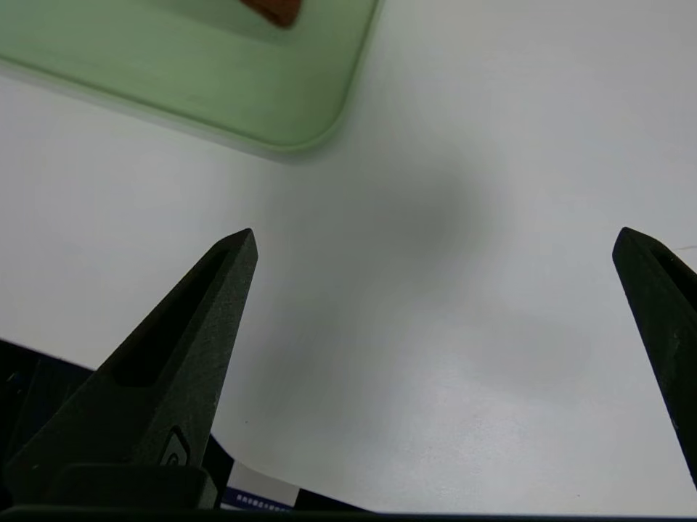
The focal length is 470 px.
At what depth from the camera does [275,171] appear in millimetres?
261

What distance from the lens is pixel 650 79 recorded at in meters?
0.241

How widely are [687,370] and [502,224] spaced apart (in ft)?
0.566

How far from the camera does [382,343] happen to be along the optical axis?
0.826 feet

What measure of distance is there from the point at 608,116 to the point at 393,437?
209 millimetres

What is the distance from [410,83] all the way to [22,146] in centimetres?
21.6

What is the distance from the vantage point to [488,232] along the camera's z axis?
24.8 centimetres

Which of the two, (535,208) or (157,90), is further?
(157,90)

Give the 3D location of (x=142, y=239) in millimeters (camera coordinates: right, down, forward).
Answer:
(-111, -12, 268)

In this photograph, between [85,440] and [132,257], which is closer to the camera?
[85,440]

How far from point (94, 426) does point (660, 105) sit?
288mm

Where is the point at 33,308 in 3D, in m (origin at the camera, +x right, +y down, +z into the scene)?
(-0.171, 0.026, 0.273)

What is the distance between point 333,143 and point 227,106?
6.1 centimetres

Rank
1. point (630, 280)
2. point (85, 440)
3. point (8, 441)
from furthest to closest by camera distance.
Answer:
point (8, 441) > point (630, 280) > point (85, 440)

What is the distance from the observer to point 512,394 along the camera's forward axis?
0.243 m

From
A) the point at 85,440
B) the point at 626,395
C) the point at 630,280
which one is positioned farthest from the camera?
the point at 626,395

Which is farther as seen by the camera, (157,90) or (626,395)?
(157,90)

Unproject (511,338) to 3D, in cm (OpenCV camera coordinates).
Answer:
(8.7, 4.2, 24.4)

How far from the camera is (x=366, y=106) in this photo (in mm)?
257

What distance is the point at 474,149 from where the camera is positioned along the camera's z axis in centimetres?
25.0

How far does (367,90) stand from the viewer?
25.7cm

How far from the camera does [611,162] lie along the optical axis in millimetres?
242

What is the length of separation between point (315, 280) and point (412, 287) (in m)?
0.052
